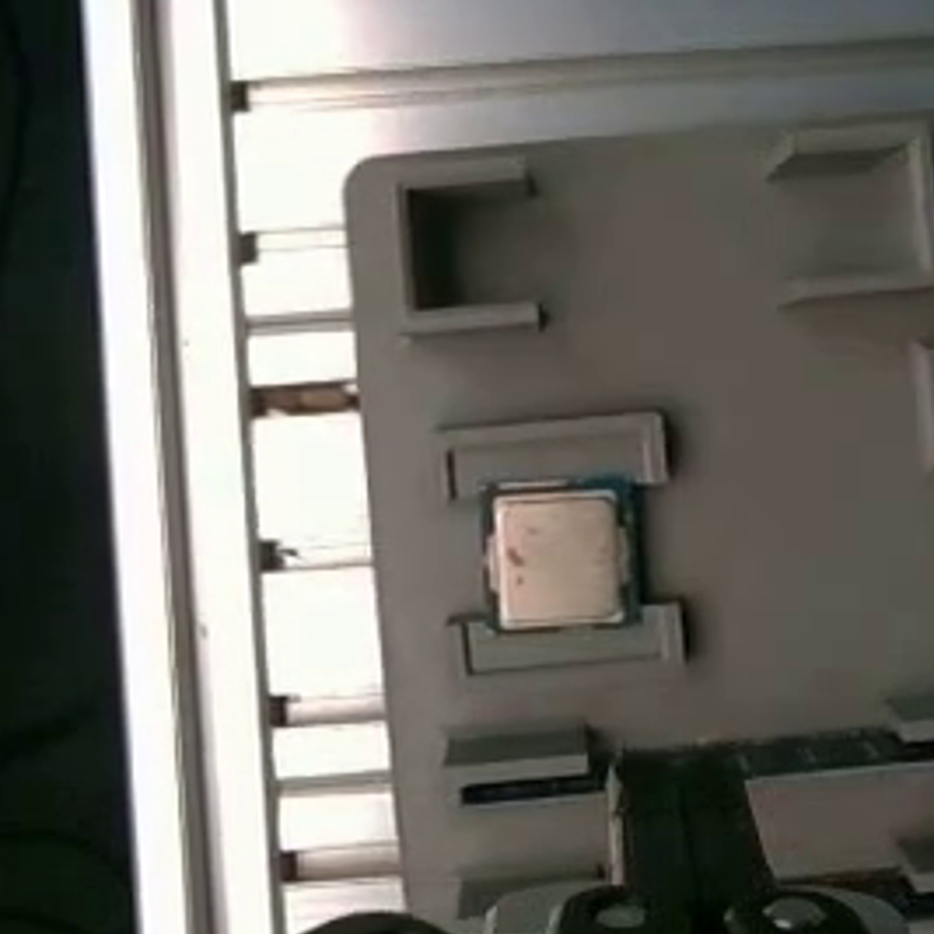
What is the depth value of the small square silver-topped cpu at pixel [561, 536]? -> Close to 33.8 centimeters.
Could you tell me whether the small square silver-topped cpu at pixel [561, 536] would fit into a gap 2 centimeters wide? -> no
